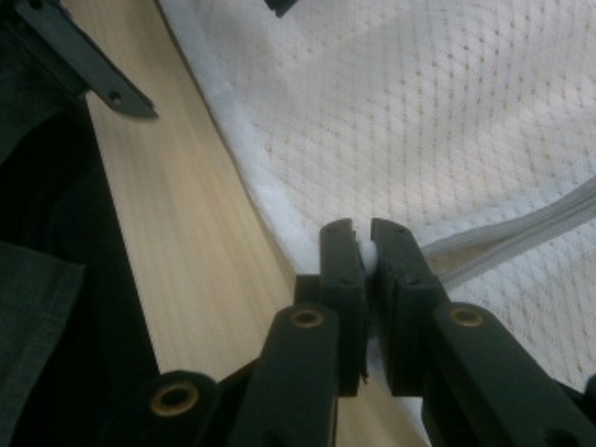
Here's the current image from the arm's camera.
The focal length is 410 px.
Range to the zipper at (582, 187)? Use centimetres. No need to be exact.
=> 13 cm from the camera.
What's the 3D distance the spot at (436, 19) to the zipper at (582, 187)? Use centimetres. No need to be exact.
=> ~9 cm
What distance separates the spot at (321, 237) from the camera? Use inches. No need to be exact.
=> Close to 4 in.
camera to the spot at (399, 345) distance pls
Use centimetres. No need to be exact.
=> The spot at (399, 345) sits about 7 cm away.
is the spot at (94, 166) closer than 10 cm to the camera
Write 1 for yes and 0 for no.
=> 0
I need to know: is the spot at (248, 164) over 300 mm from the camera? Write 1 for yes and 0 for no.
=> 0
